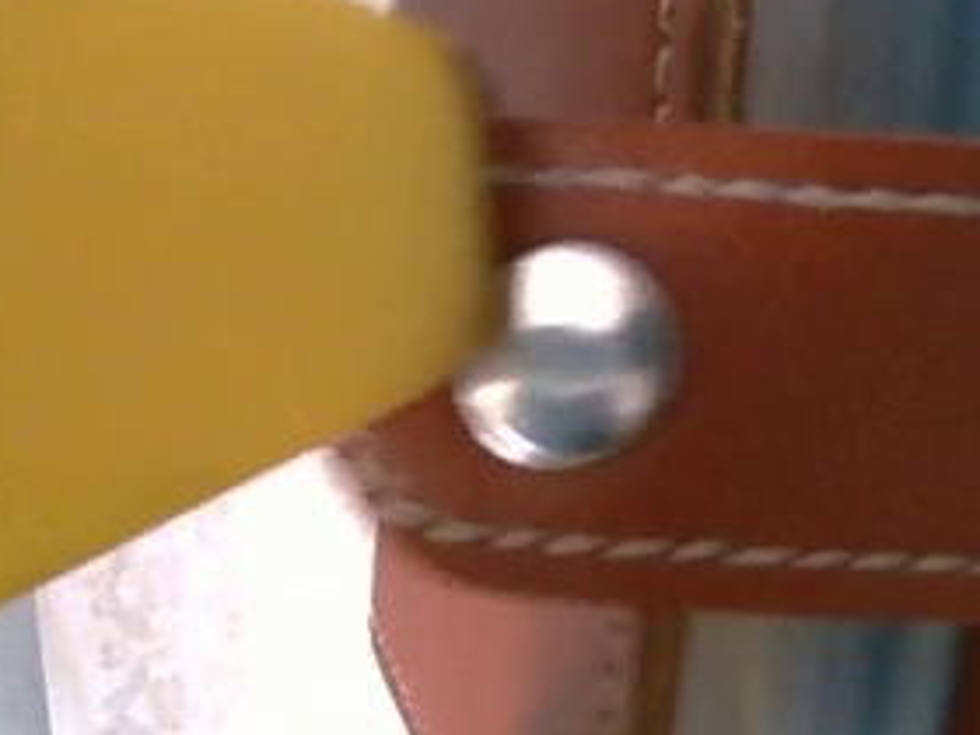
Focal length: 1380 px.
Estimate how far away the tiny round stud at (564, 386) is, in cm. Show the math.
Real size ≈ 1.0 cm
Endpoints: (525, 467), (627, 256)
Size in the image = √((627 - 525)² + (467 - 256)²) = 234 px
Distance from the camera = focal length · real size / size in the image = 1380 · 1.0 / 234 = 5.9 cm
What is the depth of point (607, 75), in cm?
8.0
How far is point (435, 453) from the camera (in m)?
0.06
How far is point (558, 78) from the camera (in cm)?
8.8
